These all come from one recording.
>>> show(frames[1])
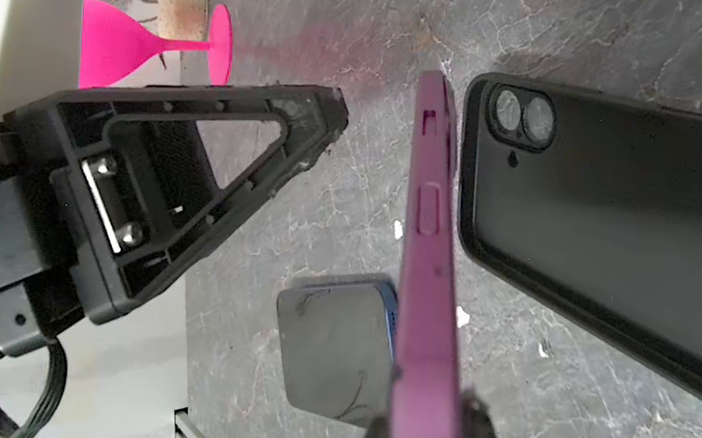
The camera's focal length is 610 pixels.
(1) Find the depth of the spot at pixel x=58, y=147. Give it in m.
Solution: 0.197
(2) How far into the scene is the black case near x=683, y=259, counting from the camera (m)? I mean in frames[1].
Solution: 0.178
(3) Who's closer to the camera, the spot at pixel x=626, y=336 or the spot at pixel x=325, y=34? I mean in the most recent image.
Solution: spot at pixel x=626, y=336
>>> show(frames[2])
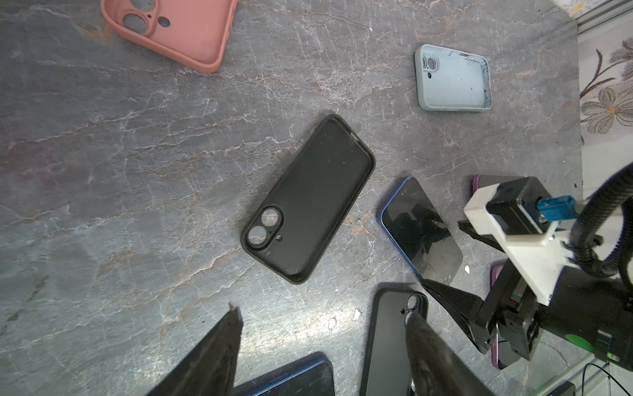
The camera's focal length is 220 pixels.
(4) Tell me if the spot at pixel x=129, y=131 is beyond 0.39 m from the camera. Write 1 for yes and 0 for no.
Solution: 0
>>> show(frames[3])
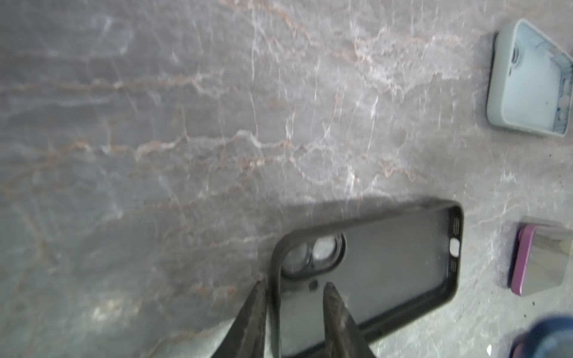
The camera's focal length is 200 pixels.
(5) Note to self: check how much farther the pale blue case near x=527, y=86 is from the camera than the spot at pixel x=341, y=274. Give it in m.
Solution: 0.070
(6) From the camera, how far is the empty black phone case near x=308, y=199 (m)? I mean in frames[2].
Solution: 0.216
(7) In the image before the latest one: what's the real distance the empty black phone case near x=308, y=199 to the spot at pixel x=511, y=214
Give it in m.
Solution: 0.162
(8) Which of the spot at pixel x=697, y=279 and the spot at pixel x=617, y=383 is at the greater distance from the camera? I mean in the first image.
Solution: spot at pixel x=617, y=383
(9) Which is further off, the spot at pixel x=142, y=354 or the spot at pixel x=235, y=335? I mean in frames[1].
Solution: spot at pixel x=142, y=354
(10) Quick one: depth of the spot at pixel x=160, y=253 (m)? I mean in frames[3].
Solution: 0.080
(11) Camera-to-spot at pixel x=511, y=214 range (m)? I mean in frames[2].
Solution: 0.163
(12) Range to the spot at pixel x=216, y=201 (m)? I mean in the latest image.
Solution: 0.086
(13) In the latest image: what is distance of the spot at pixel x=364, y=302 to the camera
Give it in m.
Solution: 0.127
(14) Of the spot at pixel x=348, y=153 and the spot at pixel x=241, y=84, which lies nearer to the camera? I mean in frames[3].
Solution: spot at pixel x=241, y=84
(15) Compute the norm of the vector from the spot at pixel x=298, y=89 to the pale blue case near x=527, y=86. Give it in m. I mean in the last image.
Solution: 0.237
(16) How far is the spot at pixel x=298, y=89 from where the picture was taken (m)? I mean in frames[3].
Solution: 0.097
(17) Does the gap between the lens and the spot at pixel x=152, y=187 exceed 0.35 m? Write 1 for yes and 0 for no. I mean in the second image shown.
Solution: 0
